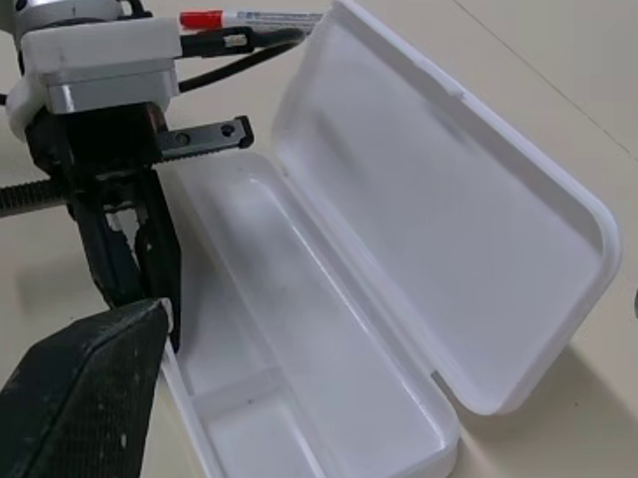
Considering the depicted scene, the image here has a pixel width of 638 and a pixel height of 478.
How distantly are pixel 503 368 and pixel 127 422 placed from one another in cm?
17.6

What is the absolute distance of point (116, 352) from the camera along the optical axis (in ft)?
0.272

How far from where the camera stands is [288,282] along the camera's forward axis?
30.2cm

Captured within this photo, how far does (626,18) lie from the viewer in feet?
1.660

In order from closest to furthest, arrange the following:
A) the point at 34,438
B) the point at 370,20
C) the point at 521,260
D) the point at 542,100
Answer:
the point at 34,438
the point at 521,260
the point at 370,20
the point at 542,100

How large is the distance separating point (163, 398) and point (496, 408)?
123 millimetres

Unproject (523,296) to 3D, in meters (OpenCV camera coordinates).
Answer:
(0.068, 0.019, 0.228)

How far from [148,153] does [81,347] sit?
0.206 meters

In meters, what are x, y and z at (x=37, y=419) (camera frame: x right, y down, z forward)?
(-0.027, 0.017, 0.066)

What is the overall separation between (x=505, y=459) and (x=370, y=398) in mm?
53

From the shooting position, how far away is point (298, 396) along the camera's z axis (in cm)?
26.2

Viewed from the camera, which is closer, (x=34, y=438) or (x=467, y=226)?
(x=34, y=438)

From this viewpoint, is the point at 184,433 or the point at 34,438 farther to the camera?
the point at 184,433

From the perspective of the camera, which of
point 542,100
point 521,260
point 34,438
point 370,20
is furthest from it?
point 542,100

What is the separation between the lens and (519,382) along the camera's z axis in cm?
22.8

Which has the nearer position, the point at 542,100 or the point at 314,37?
the point at 314,37

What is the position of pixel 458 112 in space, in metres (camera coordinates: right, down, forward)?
(0.051, -0.046, 0.250)

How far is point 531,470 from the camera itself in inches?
9.55

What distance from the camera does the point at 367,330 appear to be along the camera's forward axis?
28.3 centimetres

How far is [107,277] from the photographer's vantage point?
0.897 feet

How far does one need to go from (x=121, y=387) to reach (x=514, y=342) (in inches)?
6.83

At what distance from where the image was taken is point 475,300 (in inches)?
9.71

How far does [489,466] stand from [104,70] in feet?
0.620
